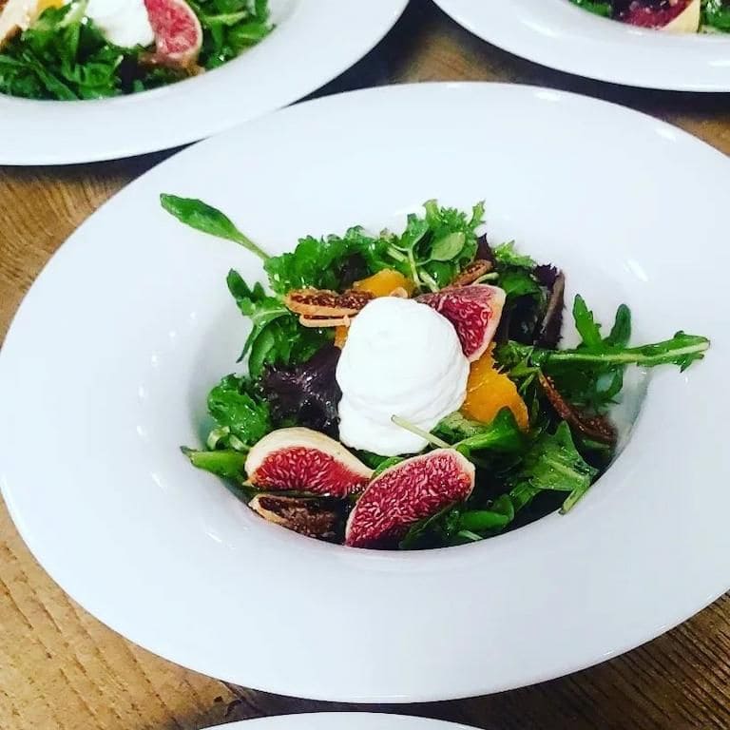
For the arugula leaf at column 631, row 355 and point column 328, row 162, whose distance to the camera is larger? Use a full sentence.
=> Between the arugula leaf at column 631, row 355 and point column 328, row 162, the more distant from the lens is point column 328, row 162.
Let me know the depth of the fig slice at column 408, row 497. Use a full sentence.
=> From the look of it, the fig slice at column 408, row 497 is 47.1 cm from the camera.
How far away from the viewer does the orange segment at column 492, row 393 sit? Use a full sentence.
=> Measured from the camera, the orange segment at column 492, row 393 is 49.5 cm away.
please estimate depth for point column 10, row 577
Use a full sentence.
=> In this image, the depth of point column 10, row 577 is roughly 48.2 cm.
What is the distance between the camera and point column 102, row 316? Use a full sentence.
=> Seen from the camera, point column 102, row 316 lies at a depth of 52.7 cm.
